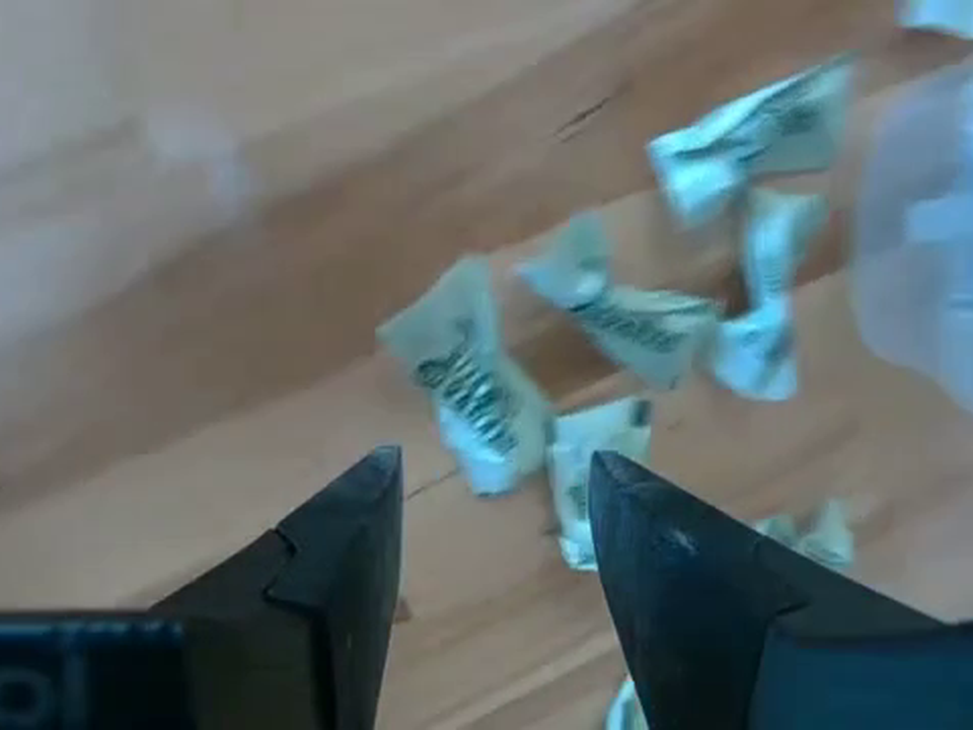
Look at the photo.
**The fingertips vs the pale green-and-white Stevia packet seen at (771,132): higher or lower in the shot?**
Lower

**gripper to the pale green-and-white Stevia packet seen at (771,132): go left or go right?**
Right

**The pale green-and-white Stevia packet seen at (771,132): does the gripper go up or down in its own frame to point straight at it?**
Up

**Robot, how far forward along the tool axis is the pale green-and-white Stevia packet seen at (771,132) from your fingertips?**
7.6 centimeters

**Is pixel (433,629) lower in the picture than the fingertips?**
Yes

